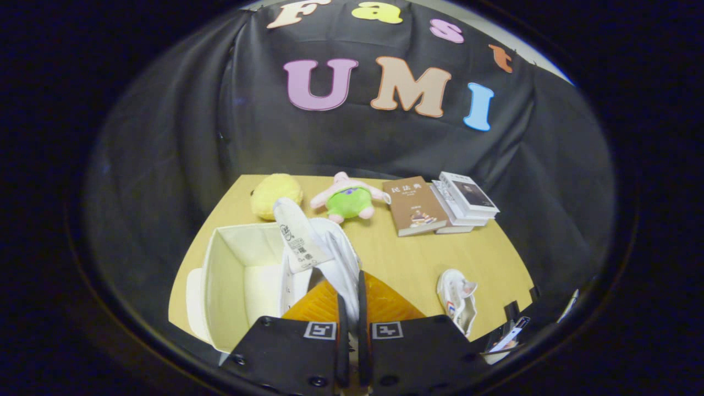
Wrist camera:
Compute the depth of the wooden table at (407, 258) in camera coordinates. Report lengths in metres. 0.464 m
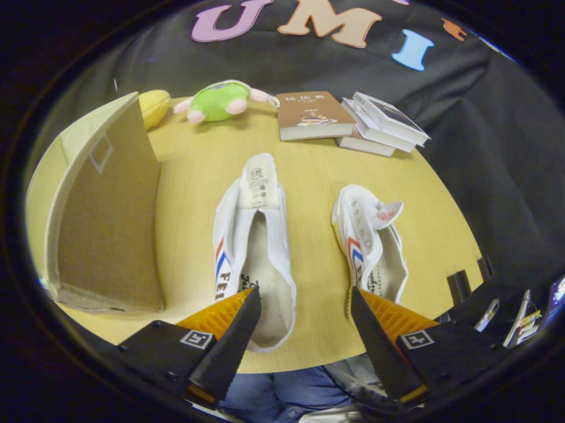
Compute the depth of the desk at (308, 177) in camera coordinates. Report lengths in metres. 0.339 m
